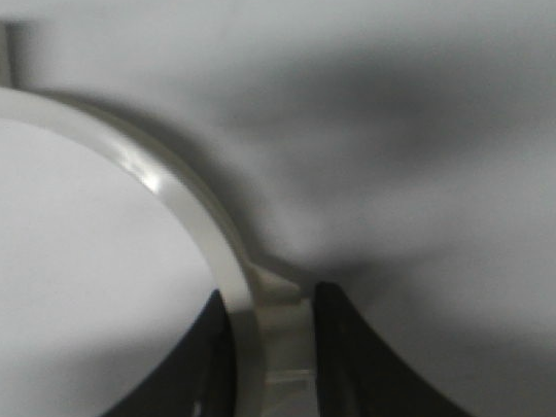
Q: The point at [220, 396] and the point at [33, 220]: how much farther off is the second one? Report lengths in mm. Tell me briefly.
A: My estimate is 50 mm.
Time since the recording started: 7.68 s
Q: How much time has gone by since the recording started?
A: 7.68 seconds
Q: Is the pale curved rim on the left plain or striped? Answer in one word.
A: Plain
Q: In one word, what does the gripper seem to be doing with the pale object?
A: Grasping
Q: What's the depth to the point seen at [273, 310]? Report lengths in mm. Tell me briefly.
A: It's about 108 mm away.
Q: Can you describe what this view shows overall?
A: A blurry close-up shows part of a pale, round-edged object on the left, with dark gripper fingers at the bottom around a light-coloured piece at its edge. The background is a smooth grey surface with soft, darker shadowy patches.
